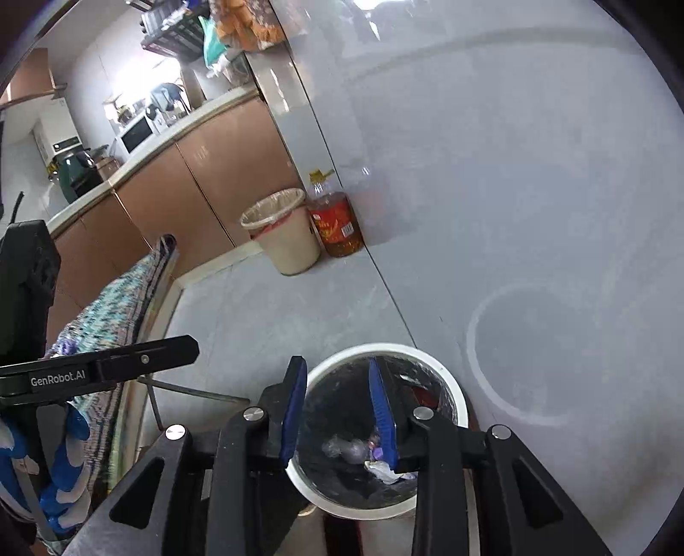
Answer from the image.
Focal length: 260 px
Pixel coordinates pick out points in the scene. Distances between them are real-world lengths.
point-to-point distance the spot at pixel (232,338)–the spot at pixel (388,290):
59.9 centimetres
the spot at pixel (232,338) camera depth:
93.5 centimetres
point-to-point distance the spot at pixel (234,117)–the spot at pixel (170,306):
101.4 centimetres
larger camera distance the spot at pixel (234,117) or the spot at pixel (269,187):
the spot at pixel (269,187)
